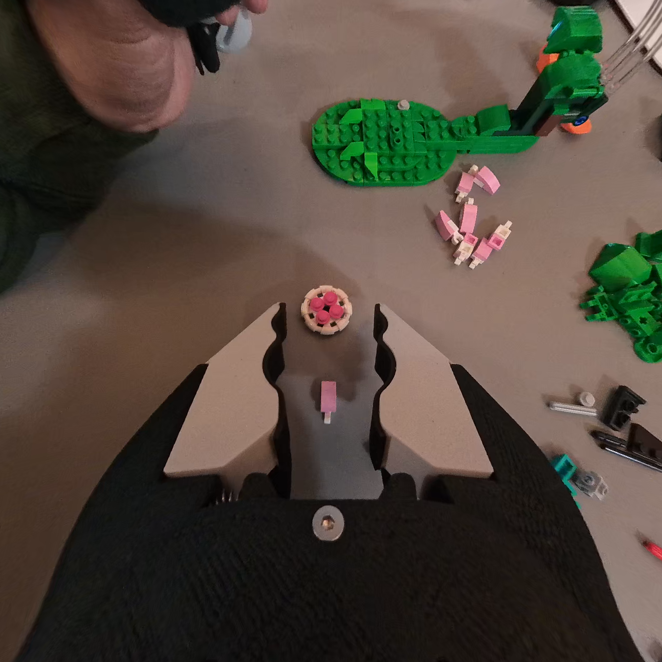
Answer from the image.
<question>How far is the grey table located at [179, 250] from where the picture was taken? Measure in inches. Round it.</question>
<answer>7 in</answer>
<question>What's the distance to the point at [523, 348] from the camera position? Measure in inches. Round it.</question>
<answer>6 in</answer>
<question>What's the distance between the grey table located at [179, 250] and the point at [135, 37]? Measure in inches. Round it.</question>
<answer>4 in</answer>
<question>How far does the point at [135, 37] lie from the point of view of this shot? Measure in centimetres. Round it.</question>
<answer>9 cm</answer>
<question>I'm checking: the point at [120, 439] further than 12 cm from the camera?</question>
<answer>yep</answer>
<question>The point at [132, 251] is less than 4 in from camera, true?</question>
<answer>nope</answer>
